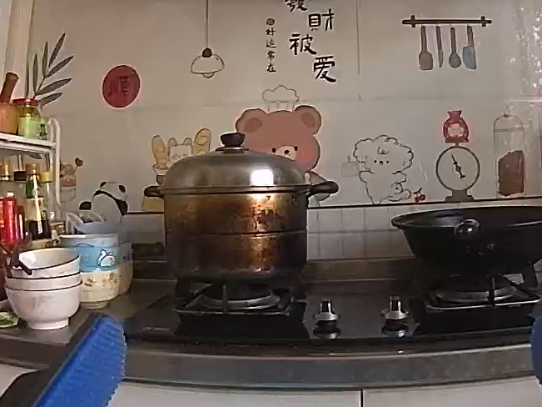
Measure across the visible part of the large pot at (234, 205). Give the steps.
Physical size ≈ 26.8 cm
Edge pixels: (164, 182), (306, 256)
Apparent size = sqrt((306 - 164)^2 + (256 - 182)^2) = 160 px
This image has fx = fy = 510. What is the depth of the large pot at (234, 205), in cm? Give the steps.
Depth = focal length * physical size / apparent size = 510 * 26.8 / 160 = 85.4 cm
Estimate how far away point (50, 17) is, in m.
1.19
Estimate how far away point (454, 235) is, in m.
0.78
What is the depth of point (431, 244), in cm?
81.5
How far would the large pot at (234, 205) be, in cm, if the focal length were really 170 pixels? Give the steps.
Depth = focal length * physical size / apparent size = 170 * 26.8 / 160 = 28.5 cm
